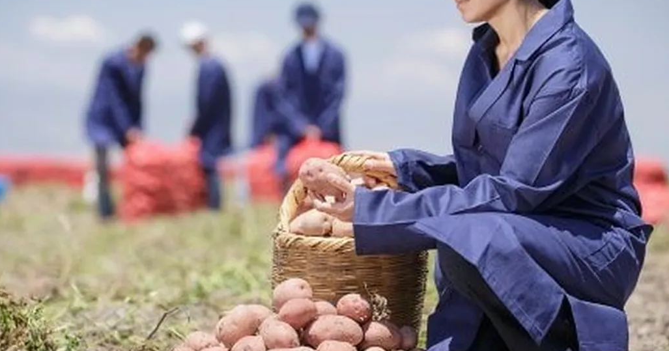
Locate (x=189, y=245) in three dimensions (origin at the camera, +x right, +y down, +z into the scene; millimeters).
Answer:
(-980, 477, 9030)

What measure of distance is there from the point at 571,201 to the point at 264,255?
10.6ft

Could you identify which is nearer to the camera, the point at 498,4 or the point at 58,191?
the point at 498,4

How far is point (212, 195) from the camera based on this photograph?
481 inches

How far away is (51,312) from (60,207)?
33.8ft

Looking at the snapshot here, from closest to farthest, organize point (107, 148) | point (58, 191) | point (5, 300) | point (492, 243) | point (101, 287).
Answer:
point (492, 243) < point (5, 300) < point (101, 287) < point (107, 148) < point (58, 191)

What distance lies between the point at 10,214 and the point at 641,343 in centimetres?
861

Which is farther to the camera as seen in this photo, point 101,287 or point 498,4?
point 101,287

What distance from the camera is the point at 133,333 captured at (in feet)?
14.8

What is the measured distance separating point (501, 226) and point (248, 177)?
487 inches

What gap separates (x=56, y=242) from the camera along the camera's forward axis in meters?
9.58

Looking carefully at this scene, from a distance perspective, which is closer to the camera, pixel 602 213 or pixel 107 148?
pixel 602 213

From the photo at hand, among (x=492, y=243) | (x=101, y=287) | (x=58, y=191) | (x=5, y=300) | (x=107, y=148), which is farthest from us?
(x=58, y=191)

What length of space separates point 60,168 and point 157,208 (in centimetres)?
728

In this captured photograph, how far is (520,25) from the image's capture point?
12.1ft

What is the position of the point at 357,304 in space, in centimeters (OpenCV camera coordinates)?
(6, 35, 360)

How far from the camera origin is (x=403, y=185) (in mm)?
3978

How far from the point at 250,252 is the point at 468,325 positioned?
3.71m

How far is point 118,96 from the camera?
12186 mm

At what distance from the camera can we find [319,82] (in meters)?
11.6

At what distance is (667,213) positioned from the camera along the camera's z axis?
10.1 metres

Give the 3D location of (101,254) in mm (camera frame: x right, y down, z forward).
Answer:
(-1521, 516, 8710)

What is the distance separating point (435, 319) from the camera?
378 cm
